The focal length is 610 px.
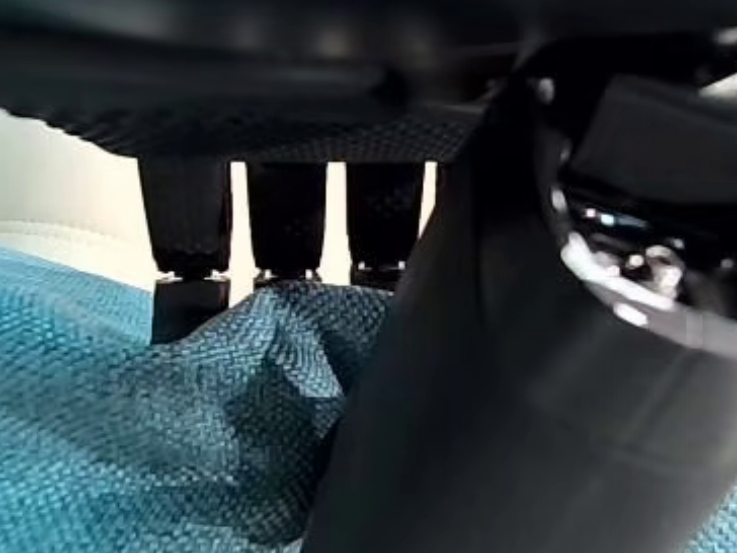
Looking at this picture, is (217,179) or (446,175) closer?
(446,175)

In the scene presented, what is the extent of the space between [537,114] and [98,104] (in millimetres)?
51

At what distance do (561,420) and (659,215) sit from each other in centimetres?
2.5

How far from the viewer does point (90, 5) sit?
5.5 centimetres

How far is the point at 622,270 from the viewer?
67mm

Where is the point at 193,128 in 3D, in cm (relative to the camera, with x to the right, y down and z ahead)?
(-2.5, -2.2, 8.7)

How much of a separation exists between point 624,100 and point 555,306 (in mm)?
23

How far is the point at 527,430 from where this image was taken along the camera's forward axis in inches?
2.82

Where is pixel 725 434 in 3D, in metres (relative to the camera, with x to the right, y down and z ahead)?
(0.037, 0.016, 0.067)

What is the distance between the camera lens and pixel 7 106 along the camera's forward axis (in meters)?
0.070

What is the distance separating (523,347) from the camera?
0.069 m

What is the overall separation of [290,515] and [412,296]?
3.5cm

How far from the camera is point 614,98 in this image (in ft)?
0.211

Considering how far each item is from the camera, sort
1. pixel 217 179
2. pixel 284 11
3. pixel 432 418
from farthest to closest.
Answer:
pixel 217 179 > pixel 432 418 > pixel 284 11

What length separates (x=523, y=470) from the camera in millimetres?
74

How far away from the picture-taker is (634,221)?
0.229 feet

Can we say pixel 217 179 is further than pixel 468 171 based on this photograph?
Yes

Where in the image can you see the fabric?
(47, 485)
